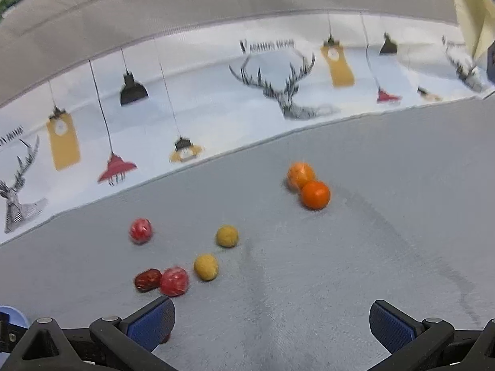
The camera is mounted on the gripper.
**Question:** How much distance separates the camera from the tan round fruit near (205,266), in meters? Roughly is fine.
**Answer:** 0.31 m

**Question:** How much distance separates the camera from the small orange near (314,195), in meters? Roughly is fine.
**Answer:** 0.37 m

**Question:** Could you tell me the width of the small orange near (314,195), in meters? Roughly is fine.
**Answer:** 0.04 m

**Question:** In the actual world, the small orange near (314,195) is how far from the tan round fruit near (205,266), in meters? Roughly is fine.
**Answer:** 0.16 m

